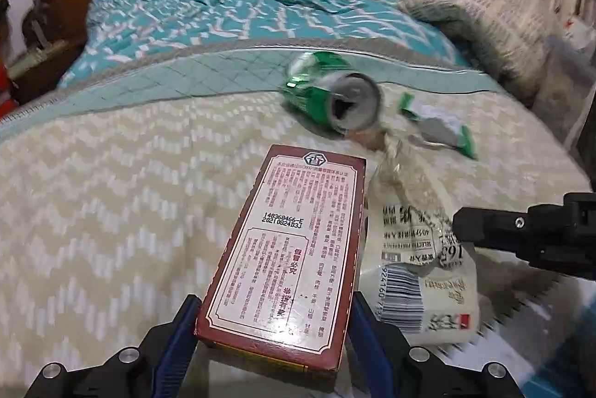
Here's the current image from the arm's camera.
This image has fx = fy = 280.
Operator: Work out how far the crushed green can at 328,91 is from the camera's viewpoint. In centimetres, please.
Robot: 20.4 centimetres
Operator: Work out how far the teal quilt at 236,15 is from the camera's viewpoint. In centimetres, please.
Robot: 60.2 centimetres
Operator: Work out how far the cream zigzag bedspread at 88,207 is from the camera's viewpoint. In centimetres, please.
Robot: 16.9 centimetres
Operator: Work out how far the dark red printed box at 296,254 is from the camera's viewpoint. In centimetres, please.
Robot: 12.5 centimetres
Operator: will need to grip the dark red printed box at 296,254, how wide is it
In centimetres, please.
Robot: 5.9 centimetres
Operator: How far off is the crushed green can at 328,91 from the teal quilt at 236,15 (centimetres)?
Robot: 64.2 centimetres
